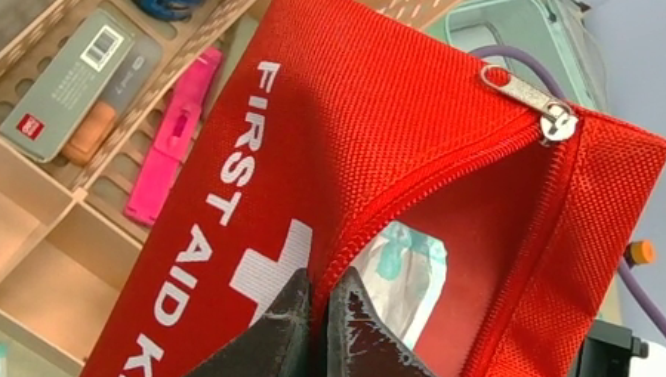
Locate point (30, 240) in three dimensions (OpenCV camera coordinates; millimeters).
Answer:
(-175, 30, 376)

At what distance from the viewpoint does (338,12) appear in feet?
0.613

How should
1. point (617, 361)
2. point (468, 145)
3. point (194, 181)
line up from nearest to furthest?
point (468, 145), point (194, 181), point (617, 361)

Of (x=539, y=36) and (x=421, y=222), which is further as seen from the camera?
(x=539, y=36)

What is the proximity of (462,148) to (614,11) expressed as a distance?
1.047 metres

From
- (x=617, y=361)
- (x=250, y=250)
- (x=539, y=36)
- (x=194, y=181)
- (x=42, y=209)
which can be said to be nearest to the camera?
(x=250, y=250)

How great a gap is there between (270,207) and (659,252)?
885 millimetres

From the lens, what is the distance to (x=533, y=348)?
0.190 m

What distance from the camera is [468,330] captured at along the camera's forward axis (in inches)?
7.62

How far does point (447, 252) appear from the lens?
0.191m

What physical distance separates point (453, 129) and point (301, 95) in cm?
4.2

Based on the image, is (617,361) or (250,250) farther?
(617,361)

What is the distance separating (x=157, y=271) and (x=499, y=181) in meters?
0.099

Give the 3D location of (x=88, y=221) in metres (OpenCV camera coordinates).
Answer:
(-0.142, 0.019, 0.377)

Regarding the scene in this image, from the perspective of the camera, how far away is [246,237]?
16.5cm

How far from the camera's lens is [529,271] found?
181mm

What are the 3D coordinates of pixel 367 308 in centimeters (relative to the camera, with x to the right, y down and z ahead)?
(0.7, 2.2, 11.8)

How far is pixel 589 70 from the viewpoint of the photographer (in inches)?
32.09

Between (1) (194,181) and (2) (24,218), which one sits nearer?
(1) (194,181)

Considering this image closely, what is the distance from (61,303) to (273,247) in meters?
0.318

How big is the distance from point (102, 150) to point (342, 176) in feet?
1.073

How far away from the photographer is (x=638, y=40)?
995 mm

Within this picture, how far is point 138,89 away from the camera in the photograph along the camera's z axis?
18.83 inches
